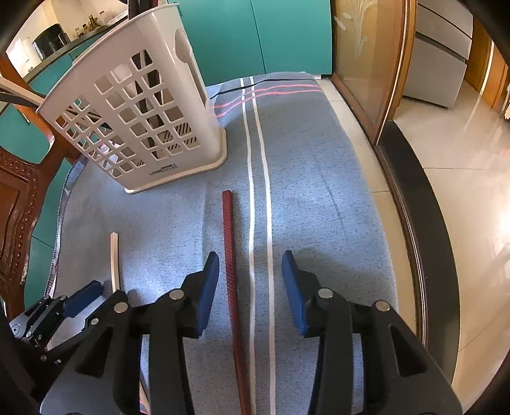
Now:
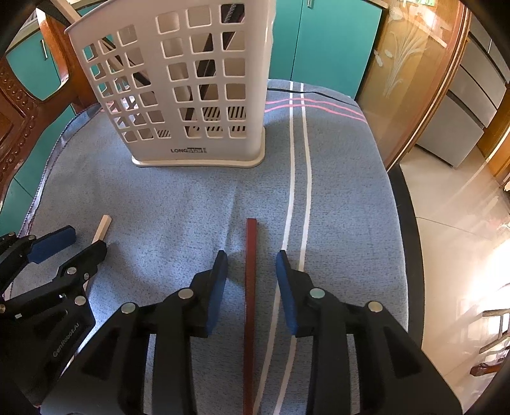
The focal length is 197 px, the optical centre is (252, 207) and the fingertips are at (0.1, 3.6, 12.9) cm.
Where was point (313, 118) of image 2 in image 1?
[264, 106]
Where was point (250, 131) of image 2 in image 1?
[201, 139]
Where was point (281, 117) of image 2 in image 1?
[236, 114]
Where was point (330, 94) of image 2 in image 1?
[280, 77]
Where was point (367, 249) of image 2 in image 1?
[331, 211]
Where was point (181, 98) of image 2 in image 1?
[139, 133]
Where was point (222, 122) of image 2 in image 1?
[175, 140]
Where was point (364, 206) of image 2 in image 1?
[320, 171]
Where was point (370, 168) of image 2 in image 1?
[322, 134]
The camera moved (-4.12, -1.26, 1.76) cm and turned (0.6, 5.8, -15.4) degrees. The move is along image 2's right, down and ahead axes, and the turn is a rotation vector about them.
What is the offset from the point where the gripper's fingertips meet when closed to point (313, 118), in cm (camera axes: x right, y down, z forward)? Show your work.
Match in image 1: (264, 106)
Lens distortion: too large to triangulate
Depth ≈ 18.4 cm
Right of the camera ≈ 6.4 cm
Down from the camera ≈ -9.2 cm
Offset = (right, down, depth) - fingertips = (6.4, -9.2, 18.4) - (0.1, 3.6, 12.9) = (6.3, -12.8, 5.5) cm
Between the fingers? no
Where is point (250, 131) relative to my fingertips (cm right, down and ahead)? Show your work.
Match in image 1: (201, 139)
Lens distortion: small
Corrected for the turn = (201, 139) rotated by (-0.6, -5.8, 15.4) degrees = (200, 125)
Shift in x = 200 - 250 = -50 px
Pixels from centre = 200 - 252 = -52 px
Depth = (focal length * move right - pixels from centre * move ahead) / shift = (197 * (-4.12) - (-52) * 1.76) / (-50) = (-811.64 - (-91.52)) / (-50) = -720.12 / (-50) = 14.4 cm
Right of the camera ≈ -0.1 cm
Down from the camera ≈ -5.8 cm
Offset = (right, down, depth) - fingertips = (-0.1, -5.8, 14.4) - (0.1, 3.6, 12.9) = (-0.2, -9.4, 1.5) cm
Between the fingers? no
